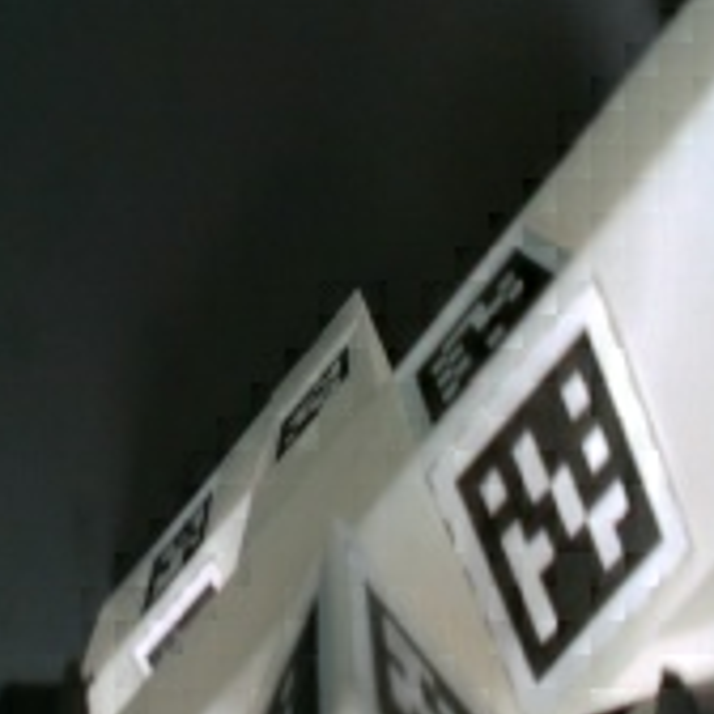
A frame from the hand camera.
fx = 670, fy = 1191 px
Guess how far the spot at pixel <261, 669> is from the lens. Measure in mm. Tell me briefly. Roughly 100mm from the viewpoint.
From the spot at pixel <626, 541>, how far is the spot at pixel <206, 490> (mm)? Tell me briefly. ~131mm
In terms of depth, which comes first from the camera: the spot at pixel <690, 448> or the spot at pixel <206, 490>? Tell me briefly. Should be the spot at pixel <690, 448>.
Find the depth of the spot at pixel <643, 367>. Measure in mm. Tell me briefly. It's roughly 101mm from the lens.
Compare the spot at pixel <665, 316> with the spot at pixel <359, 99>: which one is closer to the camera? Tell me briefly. the spot at pixel <665, 316>
